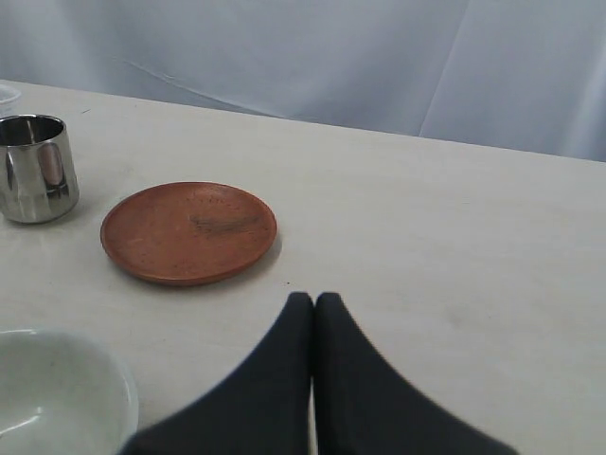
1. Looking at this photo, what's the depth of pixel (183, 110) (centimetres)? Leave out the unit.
68.5
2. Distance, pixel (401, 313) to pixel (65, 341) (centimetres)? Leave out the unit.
23.8
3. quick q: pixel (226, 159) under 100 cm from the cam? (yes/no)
yes
